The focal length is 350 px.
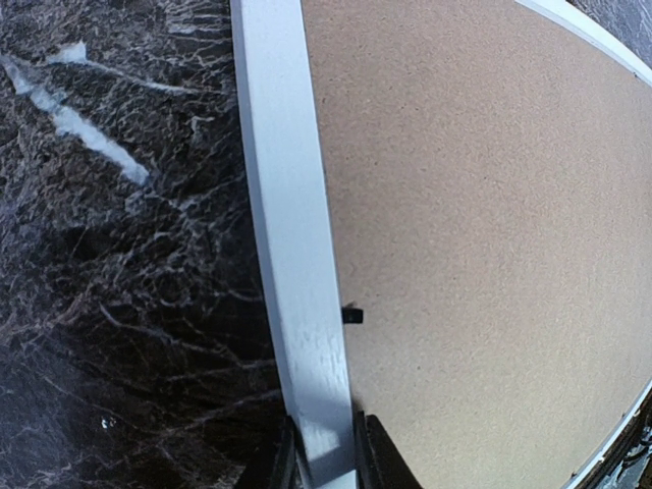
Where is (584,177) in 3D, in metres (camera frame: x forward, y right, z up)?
(0.132, 0.128, 0.033)

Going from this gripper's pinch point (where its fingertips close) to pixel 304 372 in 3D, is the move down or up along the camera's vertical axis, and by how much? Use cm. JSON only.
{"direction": "up", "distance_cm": 2.2}

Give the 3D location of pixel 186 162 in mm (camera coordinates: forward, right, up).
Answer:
(81, -32, 21)

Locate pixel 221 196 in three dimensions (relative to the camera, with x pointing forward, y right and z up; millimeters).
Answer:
(85, -24, 12)

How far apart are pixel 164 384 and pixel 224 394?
0.017 meters

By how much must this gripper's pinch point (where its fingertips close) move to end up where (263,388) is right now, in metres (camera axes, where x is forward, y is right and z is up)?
(0.000, -0.018, 0.014)

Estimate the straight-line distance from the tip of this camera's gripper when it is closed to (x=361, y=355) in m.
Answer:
0.026

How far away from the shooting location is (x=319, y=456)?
3.42 inches

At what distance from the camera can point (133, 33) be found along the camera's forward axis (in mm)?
71

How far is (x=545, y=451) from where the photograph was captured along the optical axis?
146 millimetres

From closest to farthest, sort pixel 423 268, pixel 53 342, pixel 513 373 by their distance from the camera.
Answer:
pixel 53 342, pixel 423 268, pixel 513 373

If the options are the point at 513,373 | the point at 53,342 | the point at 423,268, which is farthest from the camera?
the point at 513,373

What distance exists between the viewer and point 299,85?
82 millimetres

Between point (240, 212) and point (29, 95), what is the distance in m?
0.067

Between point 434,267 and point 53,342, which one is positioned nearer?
point 53,342

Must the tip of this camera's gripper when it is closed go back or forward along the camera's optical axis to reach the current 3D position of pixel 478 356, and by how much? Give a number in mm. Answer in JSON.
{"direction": "forward", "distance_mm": 19}

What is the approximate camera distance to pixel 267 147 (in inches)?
3.18

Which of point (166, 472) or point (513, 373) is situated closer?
point (166, 472)

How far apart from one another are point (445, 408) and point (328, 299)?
65 mm

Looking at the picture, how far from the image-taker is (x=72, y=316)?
7.2cm

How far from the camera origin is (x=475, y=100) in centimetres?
10.3

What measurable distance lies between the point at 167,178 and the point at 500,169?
0.106m

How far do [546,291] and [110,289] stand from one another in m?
0.155

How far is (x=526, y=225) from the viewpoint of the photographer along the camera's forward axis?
0.116 m

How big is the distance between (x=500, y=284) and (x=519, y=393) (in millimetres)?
56

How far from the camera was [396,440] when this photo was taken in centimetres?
10.3
